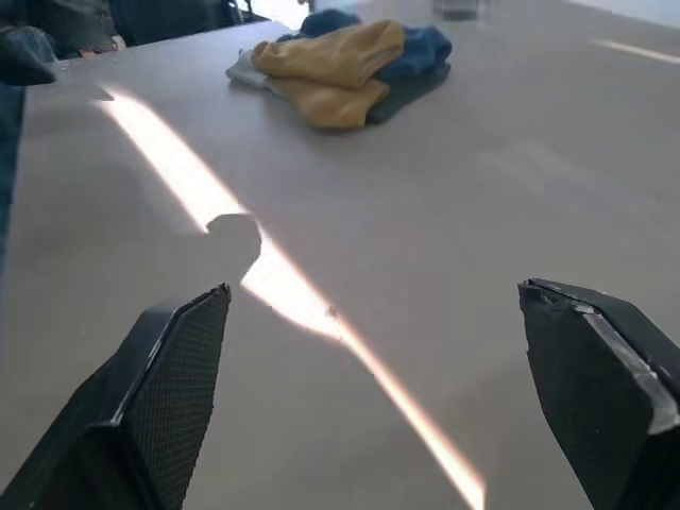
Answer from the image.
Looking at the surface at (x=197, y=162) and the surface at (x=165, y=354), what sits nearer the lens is the surface at (x=165, y=354).
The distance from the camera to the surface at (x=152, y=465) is 62 mm.
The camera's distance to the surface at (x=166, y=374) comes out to 67 mm.
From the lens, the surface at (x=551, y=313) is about 83 mm away.
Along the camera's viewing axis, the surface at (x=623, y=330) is 67 mm out.
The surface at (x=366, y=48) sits 417 mm from the camera.
